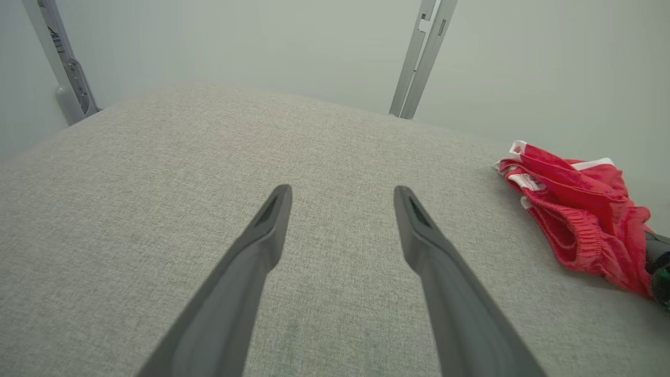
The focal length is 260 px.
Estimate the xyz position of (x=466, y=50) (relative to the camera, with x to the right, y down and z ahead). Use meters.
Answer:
(0.331, -0.325, 0.628)

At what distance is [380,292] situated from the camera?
18.0 centimetres

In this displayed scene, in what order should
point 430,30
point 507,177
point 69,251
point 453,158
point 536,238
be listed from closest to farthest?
point 69,251 → point 536,238 → point 507,177 → point 453,158 → point 430,30

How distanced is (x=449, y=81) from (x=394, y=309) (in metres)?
0.68

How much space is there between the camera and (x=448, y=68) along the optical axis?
2.169 ft

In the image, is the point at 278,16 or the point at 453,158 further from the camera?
the point at 278,16

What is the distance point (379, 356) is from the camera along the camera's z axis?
152mm

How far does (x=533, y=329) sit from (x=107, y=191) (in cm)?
35.5

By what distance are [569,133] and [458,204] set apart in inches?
29.38

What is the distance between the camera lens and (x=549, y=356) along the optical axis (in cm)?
16.2

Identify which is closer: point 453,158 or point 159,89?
point 453,158

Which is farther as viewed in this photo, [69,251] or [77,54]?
[77,54]

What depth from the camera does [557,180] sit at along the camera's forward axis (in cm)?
24.3

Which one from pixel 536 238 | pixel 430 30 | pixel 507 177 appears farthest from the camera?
pixel 430 30

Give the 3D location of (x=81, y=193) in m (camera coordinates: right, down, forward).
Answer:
(-0.217, 0.012, 0.209)

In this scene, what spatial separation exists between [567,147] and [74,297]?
3.507 ft

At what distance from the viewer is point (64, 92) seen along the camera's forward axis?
0.58 m

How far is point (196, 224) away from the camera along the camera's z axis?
20.1cm

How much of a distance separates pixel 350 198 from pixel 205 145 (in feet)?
0.56

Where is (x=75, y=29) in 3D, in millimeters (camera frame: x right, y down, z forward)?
(-776, -448, 710)

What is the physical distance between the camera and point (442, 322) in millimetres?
65

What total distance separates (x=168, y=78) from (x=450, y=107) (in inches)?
33.55

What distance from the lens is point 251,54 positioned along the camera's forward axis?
27.61 inches
